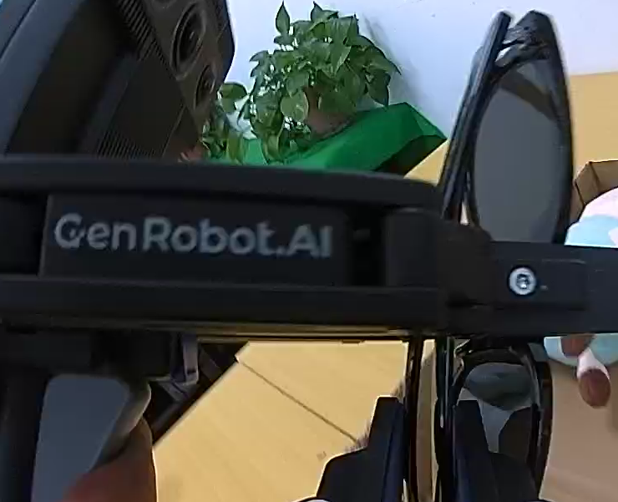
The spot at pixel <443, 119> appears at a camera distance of 49.1 inches.
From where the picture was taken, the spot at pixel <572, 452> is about 11.5 inches away.
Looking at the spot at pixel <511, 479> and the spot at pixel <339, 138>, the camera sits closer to the spot at pixel <511, 479>.
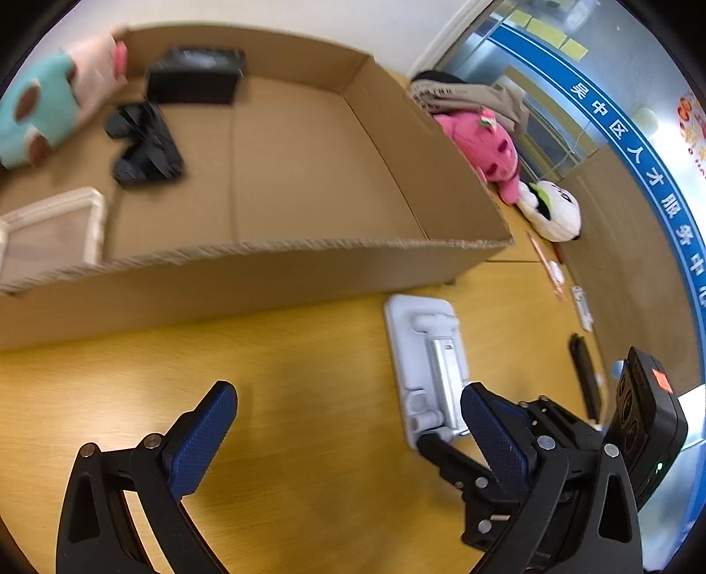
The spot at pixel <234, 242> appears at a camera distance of 6.1 inches.
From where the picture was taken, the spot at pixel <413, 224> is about 9.8 inches away.
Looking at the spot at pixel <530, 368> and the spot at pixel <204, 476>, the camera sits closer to the spot at pixel <204, 476>.
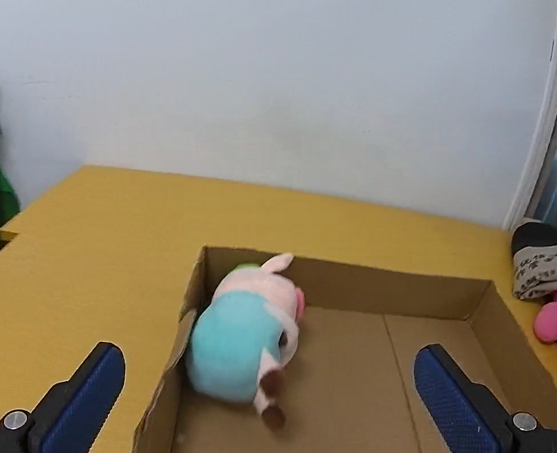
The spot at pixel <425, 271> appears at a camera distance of 26.1 inches.
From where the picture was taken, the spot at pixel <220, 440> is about 11.2 inches away.
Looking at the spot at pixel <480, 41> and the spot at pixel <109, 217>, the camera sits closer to the spot at pixel <109, 217>.
